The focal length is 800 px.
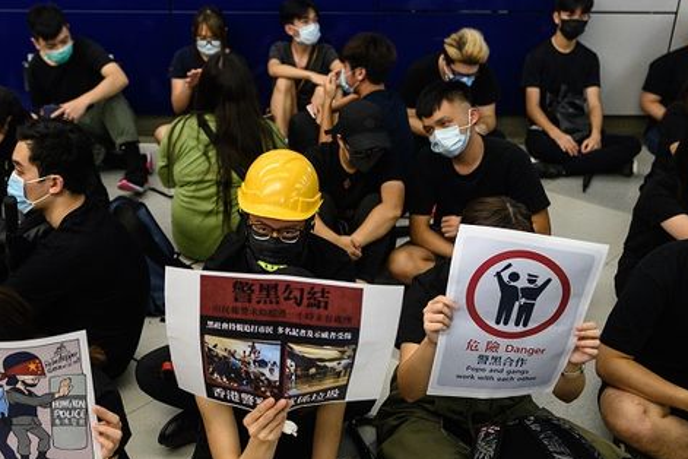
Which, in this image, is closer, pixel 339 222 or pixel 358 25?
pixel 339 222

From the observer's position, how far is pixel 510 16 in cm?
587

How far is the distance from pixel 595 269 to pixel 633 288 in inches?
19.9

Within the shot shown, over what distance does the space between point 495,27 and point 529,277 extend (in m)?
4.12

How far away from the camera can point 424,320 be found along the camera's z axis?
2169 mm

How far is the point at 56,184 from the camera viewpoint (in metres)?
2.75

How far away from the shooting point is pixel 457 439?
2.61 metres

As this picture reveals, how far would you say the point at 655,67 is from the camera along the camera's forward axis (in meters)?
5.90

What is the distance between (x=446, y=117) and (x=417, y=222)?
54cm

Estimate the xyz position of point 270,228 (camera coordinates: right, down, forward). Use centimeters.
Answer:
(-21, 0, 228)

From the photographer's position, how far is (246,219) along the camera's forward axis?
243 centimetres

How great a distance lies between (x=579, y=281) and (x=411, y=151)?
2.01m

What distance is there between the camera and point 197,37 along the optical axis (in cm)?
522

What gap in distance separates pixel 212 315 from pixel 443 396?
41.8 inches

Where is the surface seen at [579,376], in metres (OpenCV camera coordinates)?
(0.68, 0.43, 2.40)

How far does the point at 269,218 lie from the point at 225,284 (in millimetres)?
485

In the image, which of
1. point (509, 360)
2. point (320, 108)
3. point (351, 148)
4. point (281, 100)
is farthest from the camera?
point (281, 100)

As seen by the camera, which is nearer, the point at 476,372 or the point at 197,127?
the point at 476,372

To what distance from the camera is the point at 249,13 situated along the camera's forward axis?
5.66m

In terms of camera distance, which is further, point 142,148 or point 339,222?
point 142,148

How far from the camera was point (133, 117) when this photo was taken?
17.3 ft

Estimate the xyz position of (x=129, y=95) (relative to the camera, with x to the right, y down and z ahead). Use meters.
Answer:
(-1.57, -0.98, 5.80)

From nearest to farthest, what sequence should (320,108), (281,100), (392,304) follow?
(392,304) < (320,108) < (281,100)
